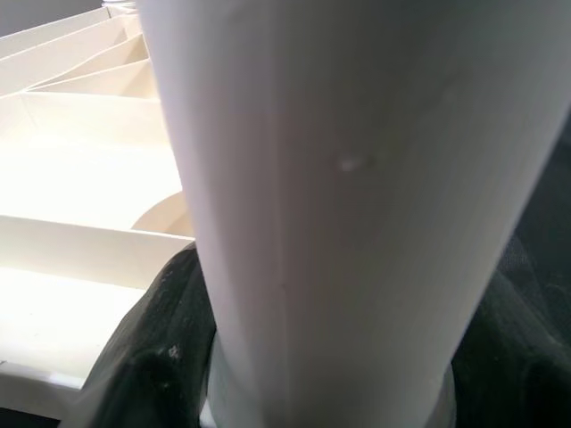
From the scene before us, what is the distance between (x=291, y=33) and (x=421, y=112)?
19 millimetres

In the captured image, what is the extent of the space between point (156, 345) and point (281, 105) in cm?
4.2

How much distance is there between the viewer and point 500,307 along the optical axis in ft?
0.201

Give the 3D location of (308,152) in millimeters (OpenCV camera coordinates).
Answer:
(3, -7, 48)

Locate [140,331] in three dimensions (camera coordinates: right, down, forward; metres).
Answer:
(-0.024, 0.020, 0.059)

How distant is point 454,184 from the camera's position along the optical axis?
50 mm

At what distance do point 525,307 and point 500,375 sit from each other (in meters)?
0.012

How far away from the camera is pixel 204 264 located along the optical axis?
0.060m

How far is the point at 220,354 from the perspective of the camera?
65mm

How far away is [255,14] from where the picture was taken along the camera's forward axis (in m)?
0.043

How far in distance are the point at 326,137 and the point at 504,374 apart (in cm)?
4.7

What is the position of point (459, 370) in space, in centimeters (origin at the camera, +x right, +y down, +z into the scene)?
(3.0, 2.8, 6.2)

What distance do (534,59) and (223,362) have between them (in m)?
0.065

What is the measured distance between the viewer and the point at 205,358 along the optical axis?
0.065 meters

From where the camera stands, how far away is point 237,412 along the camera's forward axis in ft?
0.211

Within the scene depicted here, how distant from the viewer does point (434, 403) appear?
0.202 ft

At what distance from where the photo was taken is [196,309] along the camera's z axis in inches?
2.51
